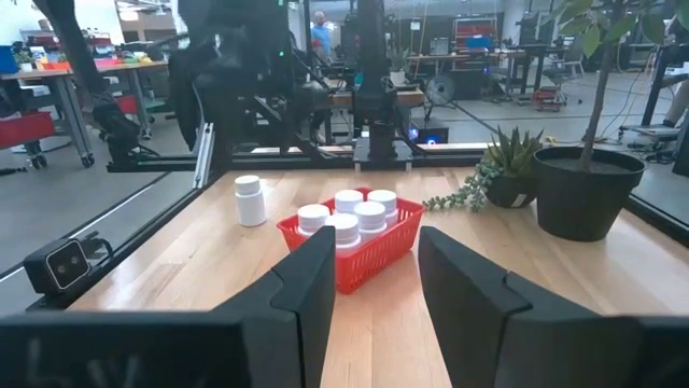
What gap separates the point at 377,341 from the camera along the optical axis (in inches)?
12.29

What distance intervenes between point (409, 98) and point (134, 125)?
63.3cm

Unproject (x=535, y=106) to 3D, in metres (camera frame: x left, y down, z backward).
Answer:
(-2.266, -1.036, -4.099)

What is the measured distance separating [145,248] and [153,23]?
441.4 centimetres

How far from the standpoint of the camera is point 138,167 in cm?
80.8

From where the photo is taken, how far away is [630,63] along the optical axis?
386.1 cm

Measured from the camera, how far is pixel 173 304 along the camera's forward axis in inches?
14.61

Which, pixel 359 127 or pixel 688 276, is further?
pixel 359 127

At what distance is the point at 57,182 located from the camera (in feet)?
9.47

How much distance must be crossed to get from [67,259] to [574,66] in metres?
5.02

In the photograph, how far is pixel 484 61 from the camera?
3932 mm

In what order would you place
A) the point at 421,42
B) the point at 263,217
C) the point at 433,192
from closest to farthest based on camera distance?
the point at 263,217 < the point at 433,192 < the point at 421,42

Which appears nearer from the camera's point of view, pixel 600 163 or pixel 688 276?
pixel 688 276

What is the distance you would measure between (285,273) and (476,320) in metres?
0.04

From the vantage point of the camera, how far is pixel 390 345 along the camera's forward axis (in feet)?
1.01

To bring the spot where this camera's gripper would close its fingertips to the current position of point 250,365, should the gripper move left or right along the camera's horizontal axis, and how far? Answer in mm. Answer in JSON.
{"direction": "left", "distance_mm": 21}

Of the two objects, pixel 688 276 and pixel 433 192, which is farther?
pixel 433 192

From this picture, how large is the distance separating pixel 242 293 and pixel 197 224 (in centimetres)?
52.7

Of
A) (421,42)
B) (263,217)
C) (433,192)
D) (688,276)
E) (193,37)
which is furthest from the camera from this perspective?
(421,42)

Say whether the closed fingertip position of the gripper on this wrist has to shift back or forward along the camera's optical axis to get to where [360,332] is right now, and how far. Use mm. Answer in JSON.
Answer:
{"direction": "forward", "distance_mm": 214}

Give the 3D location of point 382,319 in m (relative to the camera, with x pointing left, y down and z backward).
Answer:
(-0.038, 0.121, -0.338)

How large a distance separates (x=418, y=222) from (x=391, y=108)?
33.6cm

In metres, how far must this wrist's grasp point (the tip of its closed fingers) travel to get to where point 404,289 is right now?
0.29

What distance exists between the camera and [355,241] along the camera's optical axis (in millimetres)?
370

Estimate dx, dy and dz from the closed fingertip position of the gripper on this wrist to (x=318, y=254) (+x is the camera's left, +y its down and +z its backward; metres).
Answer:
(0.017, -0.004, 0.024)

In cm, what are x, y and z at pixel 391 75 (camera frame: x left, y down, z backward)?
(-10.2, -25.2, -74.7)

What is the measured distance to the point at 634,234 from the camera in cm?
46.0
